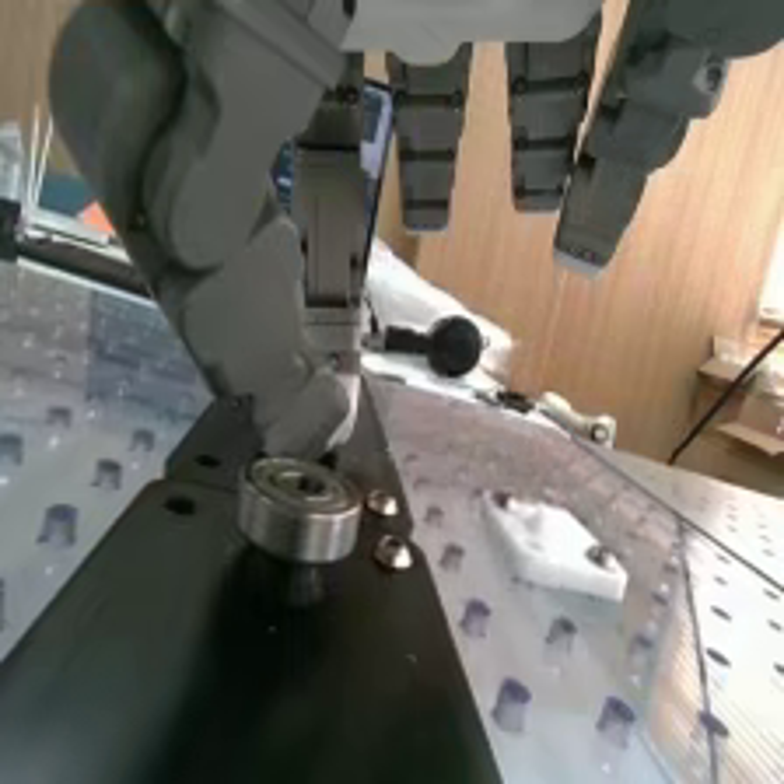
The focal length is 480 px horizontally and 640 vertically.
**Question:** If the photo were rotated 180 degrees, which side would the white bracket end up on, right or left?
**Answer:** Left

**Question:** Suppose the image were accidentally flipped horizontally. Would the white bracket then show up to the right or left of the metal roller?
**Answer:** Left

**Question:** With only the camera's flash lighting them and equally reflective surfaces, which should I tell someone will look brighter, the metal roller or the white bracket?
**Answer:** The metal roller

